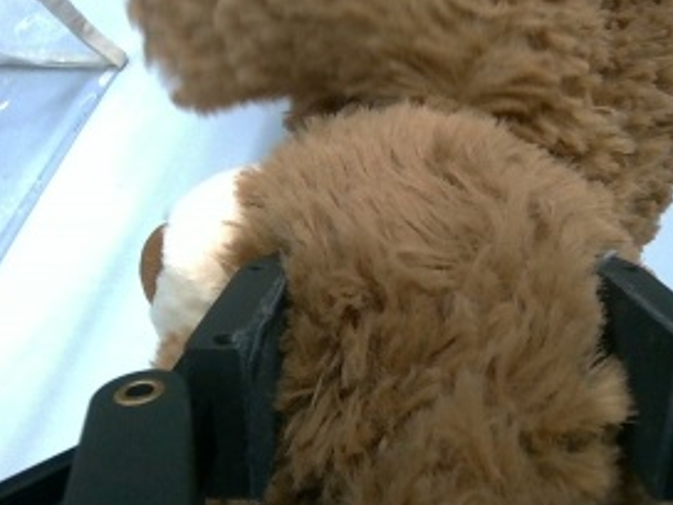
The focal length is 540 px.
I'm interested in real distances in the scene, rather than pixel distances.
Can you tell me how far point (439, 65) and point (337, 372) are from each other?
0.08m

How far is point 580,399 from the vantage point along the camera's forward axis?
0.08 metres

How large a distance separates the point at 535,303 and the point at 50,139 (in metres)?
0.29

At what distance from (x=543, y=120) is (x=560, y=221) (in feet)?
0.14

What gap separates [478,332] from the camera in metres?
0.08

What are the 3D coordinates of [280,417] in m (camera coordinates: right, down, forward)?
(-0.008, 0.025, 0.083)

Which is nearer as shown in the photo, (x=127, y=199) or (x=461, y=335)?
(x=461, y=335)

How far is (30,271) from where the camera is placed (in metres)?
0.26

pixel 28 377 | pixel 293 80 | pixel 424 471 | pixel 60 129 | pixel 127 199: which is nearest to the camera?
pixel 424 471

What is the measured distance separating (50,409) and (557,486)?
0.675ft

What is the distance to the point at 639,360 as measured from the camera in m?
0.07

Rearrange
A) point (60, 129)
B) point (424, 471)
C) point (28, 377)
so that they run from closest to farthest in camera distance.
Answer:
point (424, 471) < point (28, 377) < point (60, 129)

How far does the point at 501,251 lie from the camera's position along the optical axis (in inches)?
3.40

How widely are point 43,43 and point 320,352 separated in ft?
1.12

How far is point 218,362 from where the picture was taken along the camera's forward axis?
0.238 ft

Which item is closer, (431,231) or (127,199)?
(431,231)

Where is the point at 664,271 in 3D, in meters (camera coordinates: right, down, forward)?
(0.126, 0.007, 0.195)

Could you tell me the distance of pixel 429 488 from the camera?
0.236ft

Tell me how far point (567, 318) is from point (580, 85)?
0.235 feet

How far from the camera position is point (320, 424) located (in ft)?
0.27

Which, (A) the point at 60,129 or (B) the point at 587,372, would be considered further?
(A) the point at 60,129

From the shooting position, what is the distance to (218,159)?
0.884 feet

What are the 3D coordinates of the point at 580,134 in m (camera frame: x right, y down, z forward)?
(0.059, -0.029, 0.126)
